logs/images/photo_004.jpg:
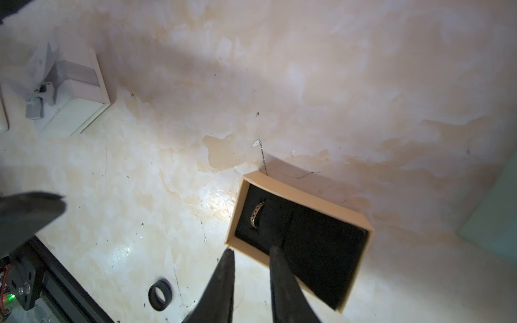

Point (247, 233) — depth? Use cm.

12.8

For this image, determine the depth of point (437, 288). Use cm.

10.5

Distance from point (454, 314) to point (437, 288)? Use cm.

1.4

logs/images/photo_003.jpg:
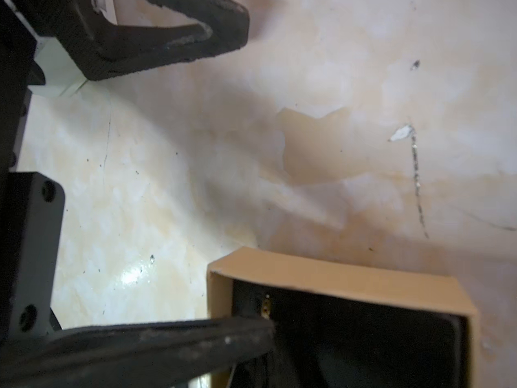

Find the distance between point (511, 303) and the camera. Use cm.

8.0

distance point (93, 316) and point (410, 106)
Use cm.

23.4

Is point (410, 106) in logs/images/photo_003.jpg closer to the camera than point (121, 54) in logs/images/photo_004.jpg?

yes

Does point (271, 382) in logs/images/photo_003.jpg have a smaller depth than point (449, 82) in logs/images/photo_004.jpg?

yes

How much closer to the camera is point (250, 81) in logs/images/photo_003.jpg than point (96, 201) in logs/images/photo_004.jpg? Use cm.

8.7

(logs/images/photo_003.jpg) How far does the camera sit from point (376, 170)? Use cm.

9.8

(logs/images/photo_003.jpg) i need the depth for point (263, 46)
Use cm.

12.0

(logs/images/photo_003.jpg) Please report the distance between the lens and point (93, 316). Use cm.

20.6

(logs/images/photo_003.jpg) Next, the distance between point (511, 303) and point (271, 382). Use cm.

7.3

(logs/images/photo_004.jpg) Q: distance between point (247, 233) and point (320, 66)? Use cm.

12.0

